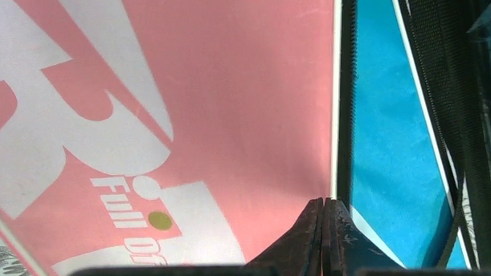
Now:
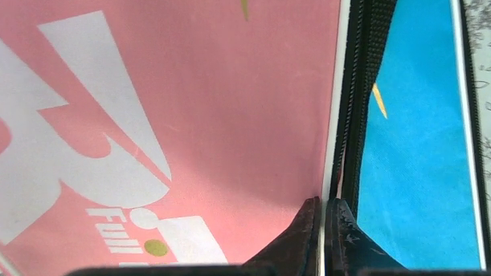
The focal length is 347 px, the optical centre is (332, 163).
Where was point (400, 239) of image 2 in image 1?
[370, 175]
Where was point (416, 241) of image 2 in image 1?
[385, 176]
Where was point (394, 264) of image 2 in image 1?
on the gripper
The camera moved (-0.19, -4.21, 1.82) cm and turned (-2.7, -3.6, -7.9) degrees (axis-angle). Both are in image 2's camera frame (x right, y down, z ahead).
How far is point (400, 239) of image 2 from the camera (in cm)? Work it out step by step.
In image 1: (370, 175)
Lens distortion: small
Corrected for the turn = (370, 175) rotated by (2.7, 3.6, 7.9) degrees = (391, 165)
Parallax in y = 165 - 239 = -74 px
Pixels from centre = 165 - 163 = 2 px
Depth = (focal length * move down - pixels from centre * move ahead) / parallax = (347 * (-4.21) - 2 * 1.82) / (-74) = (-1460.87 - 3.64) / (-74) = -1464.51 / (-74) = 19.8 cm
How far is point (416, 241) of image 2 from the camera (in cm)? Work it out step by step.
In image 1: (385, 176)
Lens distortion: small
Corrected for the turn = (385, 176) rotated by (2.7, 3.6, 7.9) degrees = (406, 168)
Parallax in y = 168 - 241 = -73 px
Pixels from centre = 168 - 163 = 5 px
Depth = (focal length * move down - pixels from centre * move ahead) / parallax = (347 * (-4.21) - 5 * 1.82) / (-73) = (-1460.87 - 9.1) / (-73) = -1469.97 / (-73) = 20.1 cm
